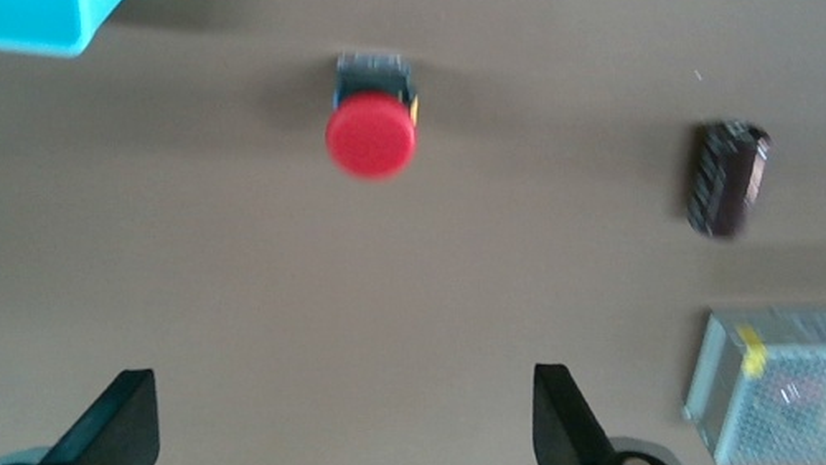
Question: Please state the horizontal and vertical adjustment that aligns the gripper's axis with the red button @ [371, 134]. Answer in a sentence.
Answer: You point straight at the red button @ [371, 134] after moving 0 centimeters right and 5 centimeters up.

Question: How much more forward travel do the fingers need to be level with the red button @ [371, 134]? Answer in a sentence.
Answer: Depth-wise, along the approach, the red button @ [371, 134] lies in front of the fingers by 12 centimeters.

